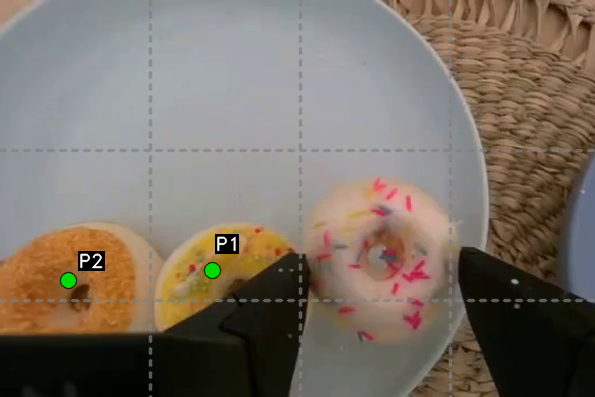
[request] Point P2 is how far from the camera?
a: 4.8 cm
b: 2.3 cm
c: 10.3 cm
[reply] c
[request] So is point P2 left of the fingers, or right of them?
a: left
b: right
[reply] a
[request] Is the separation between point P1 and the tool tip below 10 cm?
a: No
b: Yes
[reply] b
